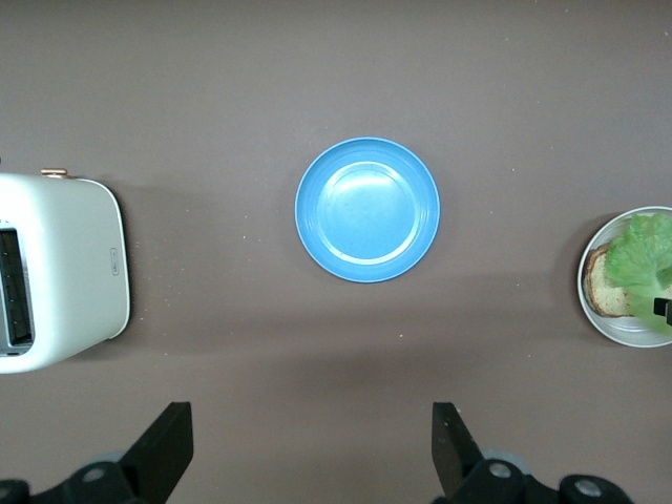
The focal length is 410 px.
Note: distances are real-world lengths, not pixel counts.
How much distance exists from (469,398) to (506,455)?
0.355 ft

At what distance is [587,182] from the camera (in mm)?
570

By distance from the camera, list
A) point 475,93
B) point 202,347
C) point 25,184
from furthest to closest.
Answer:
point 202,347
point 475,93
point 25,184

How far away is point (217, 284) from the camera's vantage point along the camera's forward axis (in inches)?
23.45

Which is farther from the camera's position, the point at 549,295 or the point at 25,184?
the point at 549,295

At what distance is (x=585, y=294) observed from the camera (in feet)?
1.869

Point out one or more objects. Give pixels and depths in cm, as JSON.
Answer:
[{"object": "blue plate", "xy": [366, 210], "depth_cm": 57.1}]

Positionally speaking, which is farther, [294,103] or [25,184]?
[294,103]

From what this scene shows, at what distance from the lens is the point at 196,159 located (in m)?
0.577

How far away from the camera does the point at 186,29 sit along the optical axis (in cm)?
55.8

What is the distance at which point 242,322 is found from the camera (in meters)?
0.601

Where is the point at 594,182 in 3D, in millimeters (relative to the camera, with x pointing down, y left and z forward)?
(-105, -360, 569)

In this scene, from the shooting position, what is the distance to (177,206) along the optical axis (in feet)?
1.918

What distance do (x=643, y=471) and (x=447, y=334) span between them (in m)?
0.368

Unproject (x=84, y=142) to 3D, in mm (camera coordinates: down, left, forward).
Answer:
(-164, 364, 577)

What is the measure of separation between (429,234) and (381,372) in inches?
8.48

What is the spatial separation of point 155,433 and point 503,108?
1.912ft

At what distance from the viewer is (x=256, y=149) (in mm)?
574
